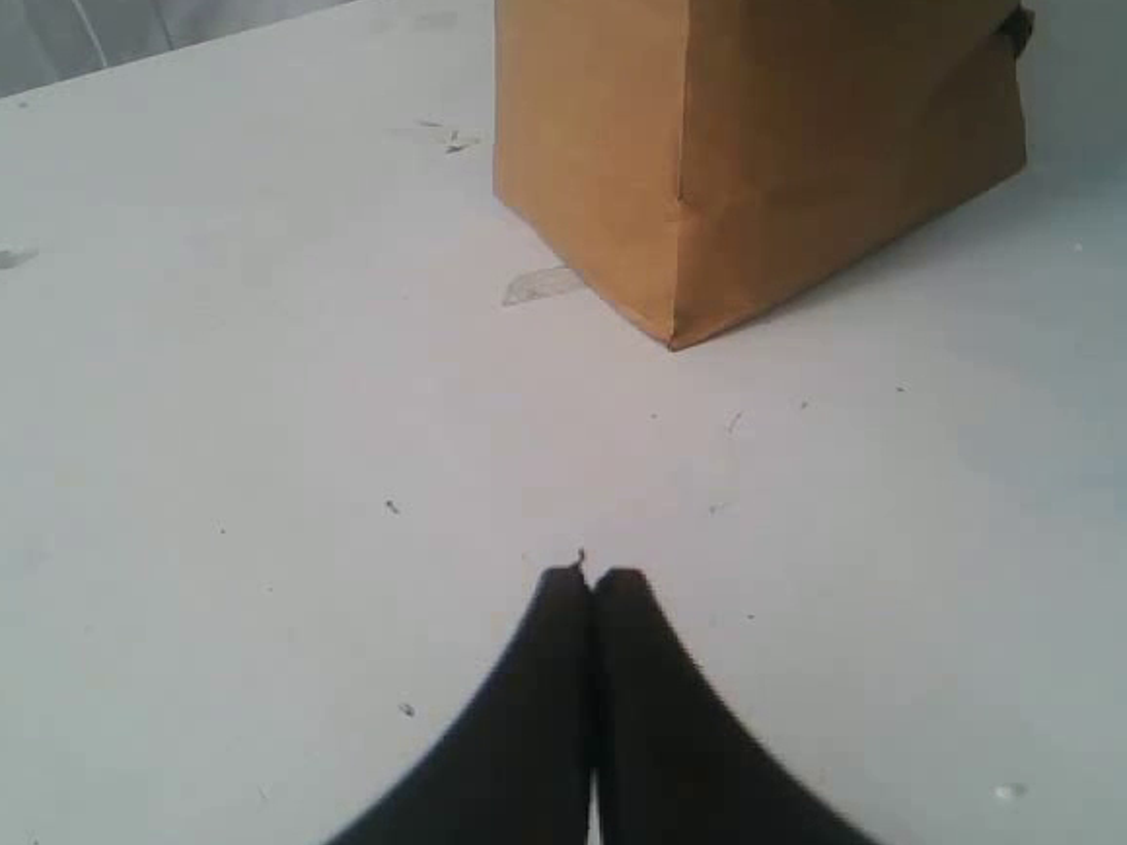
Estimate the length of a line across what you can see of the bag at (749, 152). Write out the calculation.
Physical span ~ 24.0 cm
Endpoints: (497, 152), (1024, 152)
Span in the image = 1024 - 497 = 527 px
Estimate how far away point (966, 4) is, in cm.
35.1
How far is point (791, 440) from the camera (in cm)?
33.3
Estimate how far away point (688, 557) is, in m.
0.298
